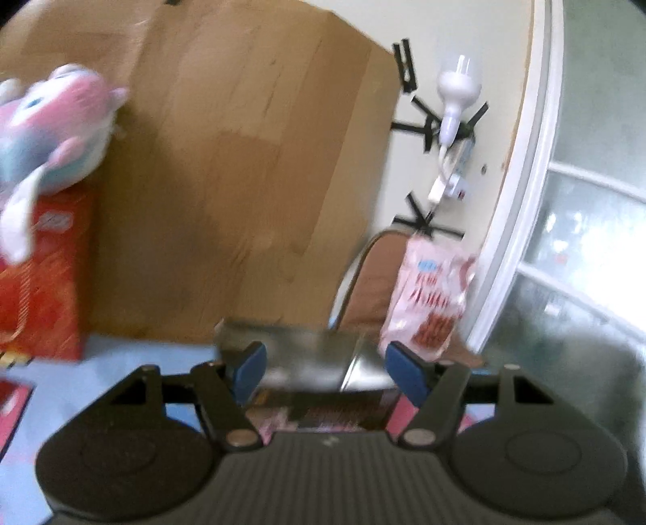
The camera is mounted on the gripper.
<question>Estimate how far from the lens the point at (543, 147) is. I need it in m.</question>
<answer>0.574</answer>
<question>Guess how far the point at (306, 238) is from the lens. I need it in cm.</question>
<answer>46.4</answer>
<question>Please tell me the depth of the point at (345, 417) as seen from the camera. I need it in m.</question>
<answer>0.298</answer>
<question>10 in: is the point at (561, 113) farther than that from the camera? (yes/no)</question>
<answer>Yes</answer>
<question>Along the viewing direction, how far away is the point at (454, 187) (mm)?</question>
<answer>499</answer>
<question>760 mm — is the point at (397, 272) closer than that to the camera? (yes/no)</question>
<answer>Yes</answer>
